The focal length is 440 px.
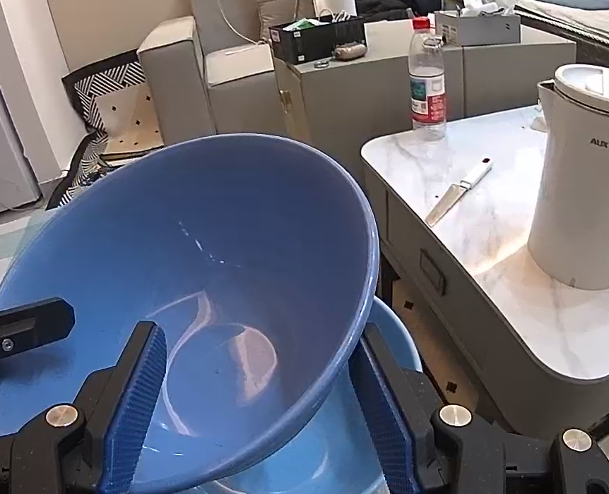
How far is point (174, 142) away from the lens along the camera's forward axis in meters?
1.41

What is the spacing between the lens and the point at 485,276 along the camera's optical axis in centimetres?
48.4

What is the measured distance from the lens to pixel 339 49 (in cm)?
80.2

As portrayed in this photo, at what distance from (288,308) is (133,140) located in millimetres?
2046

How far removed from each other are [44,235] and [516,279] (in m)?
0.48

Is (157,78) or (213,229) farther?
(157,78)

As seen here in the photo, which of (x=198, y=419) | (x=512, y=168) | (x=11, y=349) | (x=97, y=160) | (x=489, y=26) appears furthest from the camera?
(x=97, y=160)

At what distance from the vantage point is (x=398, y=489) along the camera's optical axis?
76mm

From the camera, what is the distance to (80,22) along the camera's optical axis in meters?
1.70

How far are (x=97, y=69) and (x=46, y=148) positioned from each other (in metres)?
0.56

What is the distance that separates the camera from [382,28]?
1.04 meters

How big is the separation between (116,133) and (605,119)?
2186 millimetres

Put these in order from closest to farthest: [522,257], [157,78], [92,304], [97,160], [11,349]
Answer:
[11,349] < [92,304] < [522,257] < [157,78] < [97,160]

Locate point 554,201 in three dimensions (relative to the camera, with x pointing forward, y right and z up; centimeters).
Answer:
(43.7, 28.9, 4.8)

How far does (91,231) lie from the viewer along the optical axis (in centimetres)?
20.4

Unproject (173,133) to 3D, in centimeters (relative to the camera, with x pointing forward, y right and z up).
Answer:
(139.6, -44.3, 39.0)

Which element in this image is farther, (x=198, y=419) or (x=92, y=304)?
(x=92, y=304)

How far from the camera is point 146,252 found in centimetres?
21.6

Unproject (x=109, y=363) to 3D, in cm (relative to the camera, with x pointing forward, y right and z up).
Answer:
(18.3, -9.0, -5.6)

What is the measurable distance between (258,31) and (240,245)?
183.0 centimetres

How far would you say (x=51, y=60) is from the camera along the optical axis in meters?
1.61

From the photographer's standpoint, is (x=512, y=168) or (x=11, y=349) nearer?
(x=11, y=349)

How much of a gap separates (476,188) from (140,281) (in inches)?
21.92
